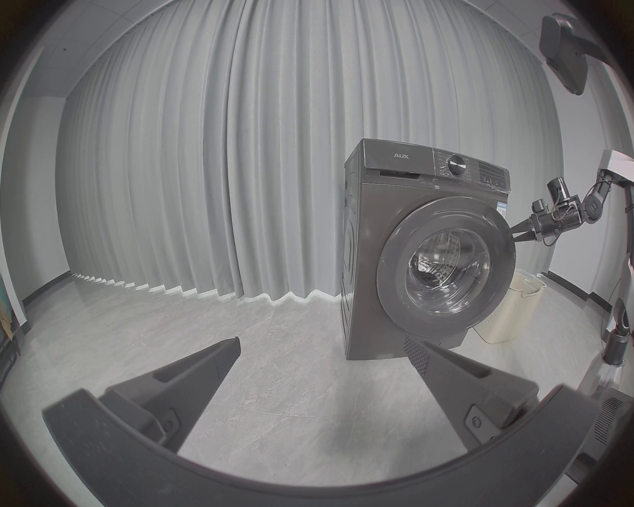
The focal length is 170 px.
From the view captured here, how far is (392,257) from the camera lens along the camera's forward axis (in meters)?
0.49

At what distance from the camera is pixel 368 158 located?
0.42m

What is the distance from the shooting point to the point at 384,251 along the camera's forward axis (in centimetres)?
48.4

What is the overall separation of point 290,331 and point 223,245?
69.0 cm

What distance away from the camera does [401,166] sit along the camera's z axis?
1.364ft

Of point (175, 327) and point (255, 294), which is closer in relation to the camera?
point (175, 327)

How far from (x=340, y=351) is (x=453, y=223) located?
28.06 inches

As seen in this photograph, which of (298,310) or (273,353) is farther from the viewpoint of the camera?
(298,310)

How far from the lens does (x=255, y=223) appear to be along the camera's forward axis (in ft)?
3.37

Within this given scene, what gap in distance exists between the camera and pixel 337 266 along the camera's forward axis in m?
1.07

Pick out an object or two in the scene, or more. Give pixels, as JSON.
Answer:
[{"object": "basket", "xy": [510, 307]}]

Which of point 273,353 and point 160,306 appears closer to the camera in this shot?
point 273,353

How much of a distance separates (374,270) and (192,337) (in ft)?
3.27

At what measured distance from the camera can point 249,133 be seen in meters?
0.84

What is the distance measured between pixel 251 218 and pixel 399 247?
0.86 m

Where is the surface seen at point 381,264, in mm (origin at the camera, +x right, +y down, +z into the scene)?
(189, 32, 497)

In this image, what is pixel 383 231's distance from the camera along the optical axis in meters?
0.49

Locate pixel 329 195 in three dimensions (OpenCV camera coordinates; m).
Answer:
(0.067, -0.322, 0.945)
